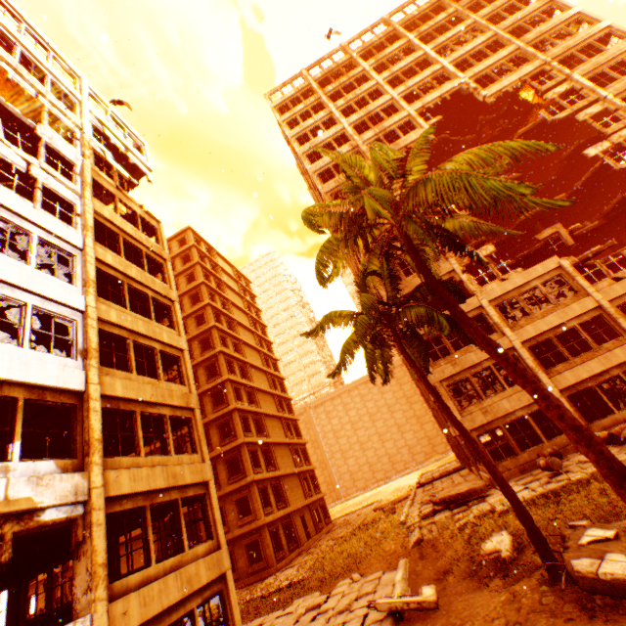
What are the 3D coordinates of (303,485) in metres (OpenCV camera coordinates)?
(-0.99, 18.37, 33.31)

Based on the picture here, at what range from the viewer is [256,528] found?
2409 cm

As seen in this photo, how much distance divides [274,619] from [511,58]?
40.9 m

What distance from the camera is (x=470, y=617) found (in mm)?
7402

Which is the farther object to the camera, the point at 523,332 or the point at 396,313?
the point at 523,332

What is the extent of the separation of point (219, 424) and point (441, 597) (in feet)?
74.0

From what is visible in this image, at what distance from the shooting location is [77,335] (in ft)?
33.6

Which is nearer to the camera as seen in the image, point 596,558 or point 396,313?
point 596,558

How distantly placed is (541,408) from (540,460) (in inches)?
390

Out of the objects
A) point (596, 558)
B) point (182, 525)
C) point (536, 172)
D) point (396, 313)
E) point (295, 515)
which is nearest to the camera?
point (596, 558)

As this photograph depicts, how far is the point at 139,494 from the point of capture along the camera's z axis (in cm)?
950

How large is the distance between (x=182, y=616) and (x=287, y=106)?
41.1 m

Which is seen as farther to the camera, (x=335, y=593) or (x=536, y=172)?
(x=536, y=172)

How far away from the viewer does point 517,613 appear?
6418 mm

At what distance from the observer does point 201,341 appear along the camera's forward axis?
32.6 meters

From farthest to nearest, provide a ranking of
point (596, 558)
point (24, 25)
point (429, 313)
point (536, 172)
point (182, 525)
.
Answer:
point (536, 172) > point (24, 25) > point (182, 525) > point (429, 313) > point (596, 558)

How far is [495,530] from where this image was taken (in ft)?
35.1

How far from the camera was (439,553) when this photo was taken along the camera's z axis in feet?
38.1

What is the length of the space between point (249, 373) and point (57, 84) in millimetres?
26989

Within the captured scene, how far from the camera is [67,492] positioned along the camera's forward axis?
7664 millimetres

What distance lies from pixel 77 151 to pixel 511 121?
111 feet

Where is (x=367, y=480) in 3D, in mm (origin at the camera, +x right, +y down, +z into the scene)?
(10065, 31101, 58031)

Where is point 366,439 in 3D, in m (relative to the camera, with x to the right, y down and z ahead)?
(10.34, 24.56, 60.69)
